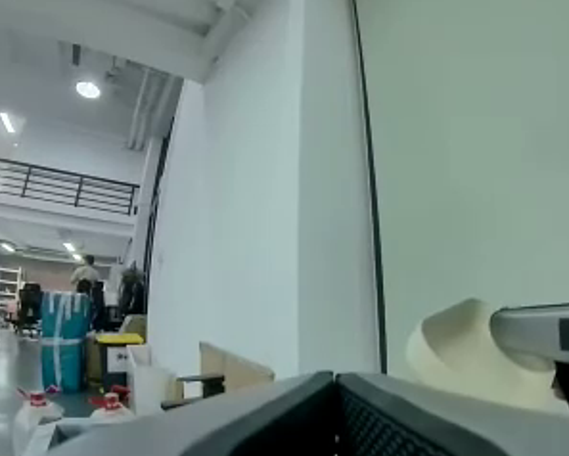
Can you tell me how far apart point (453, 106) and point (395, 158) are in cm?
19.2

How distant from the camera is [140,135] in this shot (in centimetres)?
625.4

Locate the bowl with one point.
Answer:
(456, 343)

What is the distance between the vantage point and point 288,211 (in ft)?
2.15

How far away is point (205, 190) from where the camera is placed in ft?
4.63

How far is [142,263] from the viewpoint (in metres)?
5.37

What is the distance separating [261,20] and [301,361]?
154.1 cm

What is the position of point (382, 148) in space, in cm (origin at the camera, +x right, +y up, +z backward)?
(26.2, 22.0, -74.0)

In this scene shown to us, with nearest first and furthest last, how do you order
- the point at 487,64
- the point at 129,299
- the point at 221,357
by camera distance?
the point at 487,64 → the point at 221,357 → the point at 129,299

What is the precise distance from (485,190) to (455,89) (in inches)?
10.80

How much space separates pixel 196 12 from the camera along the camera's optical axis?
1.65 metres

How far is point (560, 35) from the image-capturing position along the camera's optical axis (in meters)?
0.36

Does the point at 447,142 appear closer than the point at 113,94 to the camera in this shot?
Yes

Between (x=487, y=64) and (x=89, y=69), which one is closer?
(x=487, y=64)

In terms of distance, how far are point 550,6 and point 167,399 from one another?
2.21m

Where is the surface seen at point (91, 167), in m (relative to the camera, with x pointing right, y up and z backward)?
(-4.309, 1.322, -5.926)

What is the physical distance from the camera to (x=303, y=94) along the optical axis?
2.332 feet

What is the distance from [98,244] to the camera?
5982 millimetres
